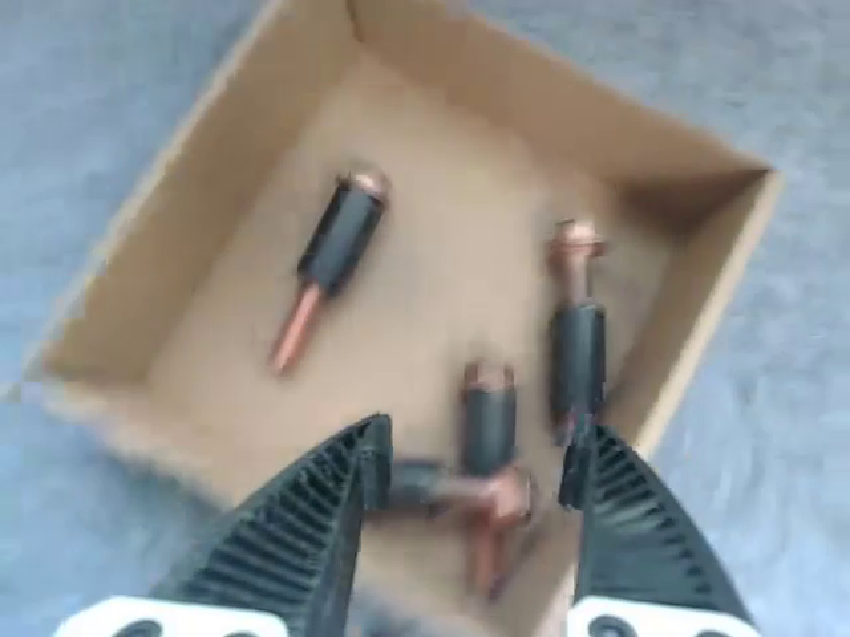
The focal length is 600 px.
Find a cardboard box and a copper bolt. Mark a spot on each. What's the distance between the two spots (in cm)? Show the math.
Cardboard box: pixel (497, 140), depth ≈ 22.5 cm
Copper bolt: pixel (577, 242), depth ≈ 20.9 cm
Offset in the image plane ≈ 4.8 cm
Depth offset = 22.5 - 20.9 = 1.6 cm
Distance = sqrt(offset in the image plane^2 + depth offset^2) = sqrt(4.8^2 + 1.6^2) = 5.1 cm
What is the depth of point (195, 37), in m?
0.236
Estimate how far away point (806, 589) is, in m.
0.197
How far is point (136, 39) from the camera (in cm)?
23.7
